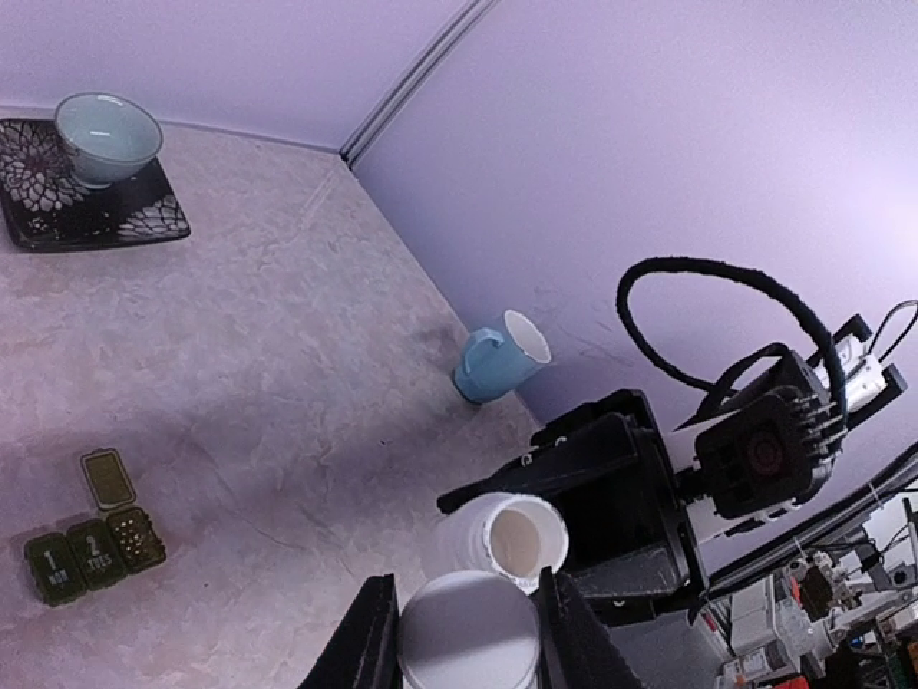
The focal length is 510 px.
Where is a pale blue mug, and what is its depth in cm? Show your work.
Pixel: (502, 355)
Opposite edges: (456, 388), (536, 328)
Size in the image = √((536 − 456)² + (388 − 328)²) = 100 px
Physical size ≈ 12.7 cm
Depth = focal length × physical size / size in the image = 510 × 12.7 / 100 = 64.8 cm
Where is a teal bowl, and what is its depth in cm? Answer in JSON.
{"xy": [109, 137], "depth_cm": 40.4}
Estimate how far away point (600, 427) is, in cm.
18.9
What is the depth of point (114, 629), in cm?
22.2
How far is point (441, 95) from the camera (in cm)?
83.6
